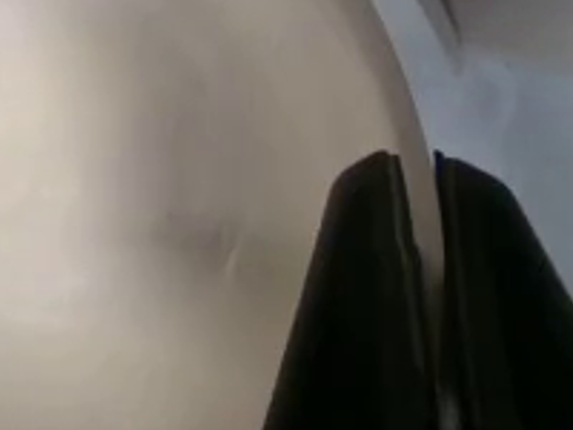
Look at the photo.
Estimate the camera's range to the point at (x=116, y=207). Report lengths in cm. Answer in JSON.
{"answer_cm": 18.5}
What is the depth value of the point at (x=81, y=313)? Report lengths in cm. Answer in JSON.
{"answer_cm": 18.9}
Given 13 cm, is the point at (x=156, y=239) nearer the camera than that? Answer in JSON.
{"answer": false}
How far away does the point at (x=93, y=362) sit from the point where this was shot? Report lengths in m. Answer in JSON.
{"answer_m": 0.188}
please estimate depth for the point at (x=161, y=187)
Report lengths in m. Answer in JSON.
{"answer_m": 0.181}
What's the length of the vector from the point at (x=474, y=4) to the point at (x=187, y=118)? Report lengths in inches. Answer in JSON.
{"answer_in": 15.5}
